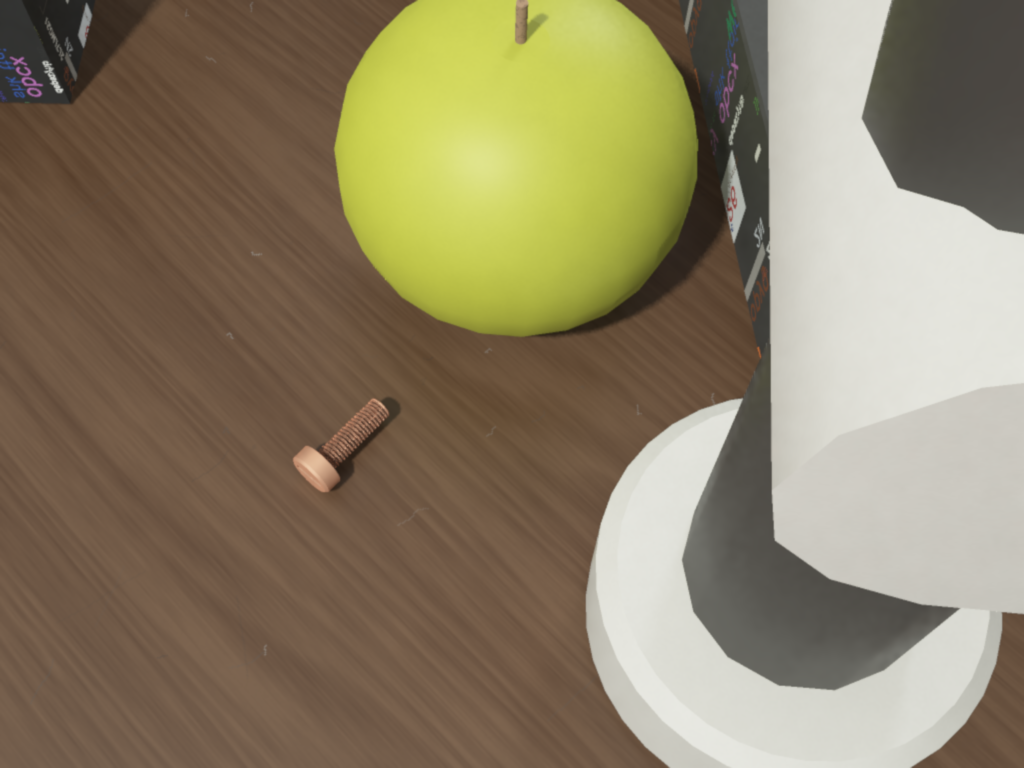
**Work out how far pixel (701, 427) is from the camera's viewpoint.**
The camera is 9.9 in from pixel (701, 427).

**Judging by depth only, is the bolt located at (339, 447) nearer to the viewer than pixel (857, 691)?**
no

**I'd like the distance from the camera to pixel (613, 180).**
Somewhere near 9.5 in.

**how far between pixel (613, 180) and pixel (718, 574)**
Roughly 3.3 in.

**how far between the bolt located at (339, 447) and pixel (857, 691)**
Roughly 5.0 in in a straight line.

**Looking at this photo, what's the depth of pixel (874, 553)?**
Estimated at 5.1 in.

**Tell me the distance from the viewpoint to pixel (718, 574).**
About 8.2 in.

